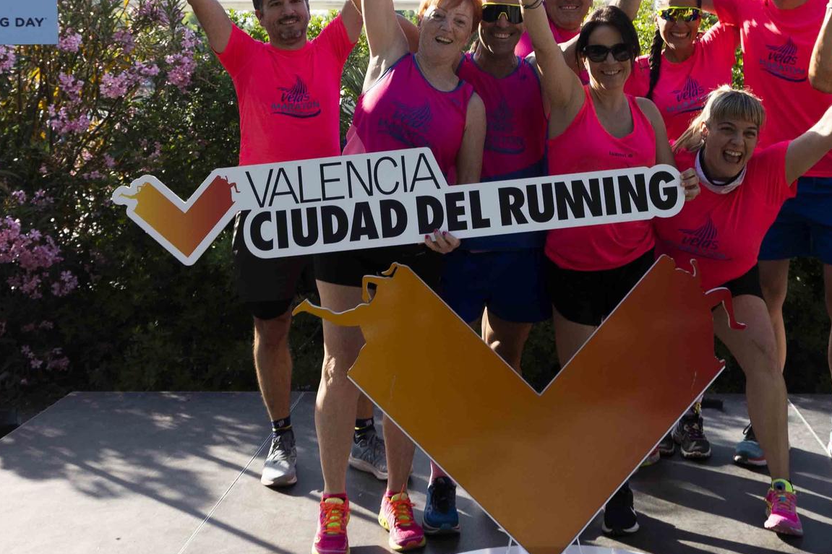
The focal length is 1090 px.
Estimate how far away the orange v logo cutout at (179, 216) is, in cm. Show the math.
Opposite edges: (117, 188), (198, 259)
Physical size ≈ 30.1 cm
Size in pixels = √((198 - 117)² + (259 - 188)²) = 108 px
Depth = focal length × physical size / size in pixels = 1090 × 30.1 / 108 = 303.8 cm
